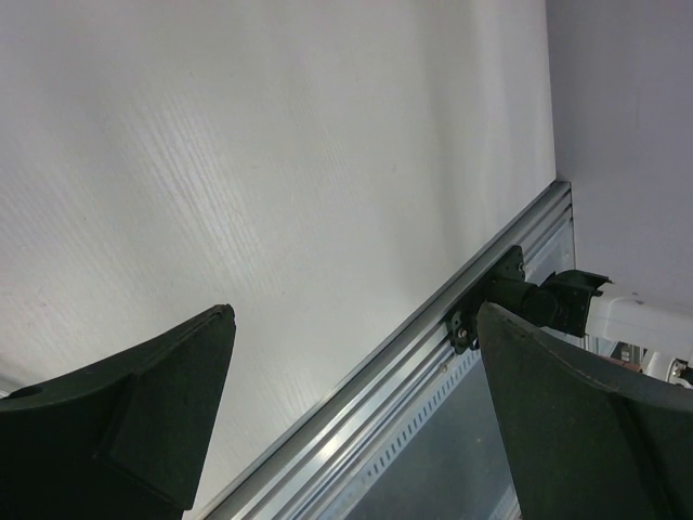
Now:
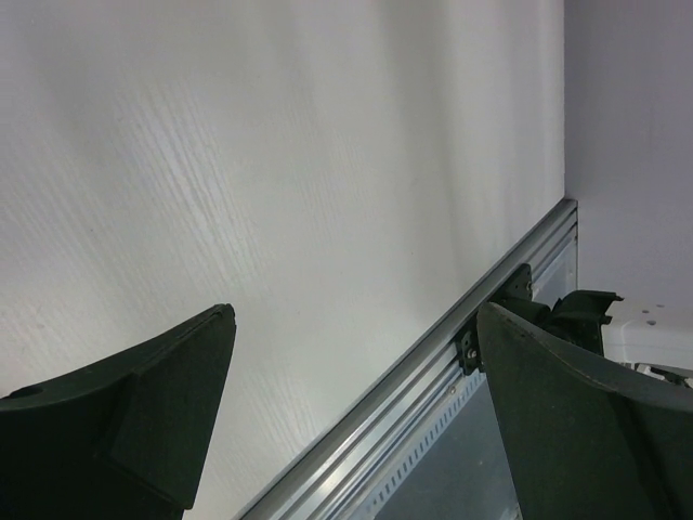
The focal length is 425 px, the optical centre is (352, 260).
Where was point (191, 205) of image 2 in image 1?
[174, 194]
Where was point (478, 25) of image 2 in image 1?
[453, 13]
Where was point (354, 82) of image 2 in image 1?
[328, 75]
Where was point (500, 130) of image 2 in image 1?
[483, 115]
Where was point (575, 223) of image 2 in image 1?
[569, 205]
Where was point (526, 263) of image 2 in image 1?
[517, 245]
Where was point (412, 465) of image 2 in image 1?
[406, 440]
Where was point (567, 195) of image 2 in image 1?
[560, 177]
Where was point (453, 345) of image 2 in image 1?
[443, 324]
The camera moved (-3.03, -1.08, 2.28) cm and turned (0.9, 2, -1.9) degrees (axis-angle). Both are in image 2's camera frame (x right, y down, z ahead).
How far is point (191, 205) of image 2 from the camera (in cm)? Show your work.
Same point in image 1: (174, 194)
Lens distortion: small
Corrected for the turn = (174, 194) rotated by (-0.9, -2, 1.9) degrees = (159, 194)
Disparity in x = 159 - 191 = -32 px
Pixels from centre = 159 - 352 = -193 px
Depth = (focal length × move right - pixels from centre × move ahead) / disparity = (425 × (-3.03) - (-193) × 2.28) / (-32) = (-1287.75 - (-440.04)) / (-32) = -847.71 / (-32) = 26.5 cm
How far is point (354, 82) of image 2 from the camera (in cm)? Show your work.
Same point in image 1: (328, 75)
Lens distortion: small
Corrected for the turn = (328, 75) rotated by (-0.9, -2, 1.9) degrees = (319, 82)
Disparity in x = 319 - 354 = -35 px
Pixels from centre = 319 - 352 = -33 px
Depth = (focal length × move right - pixels from centre × move ahead) / disparity = (425 × (-3.03) - (-33) × 2.28) / (-35) = (-1287.75 - (-75.24)) / (-35) = -1212.51 / (-35) = 34.6 cm
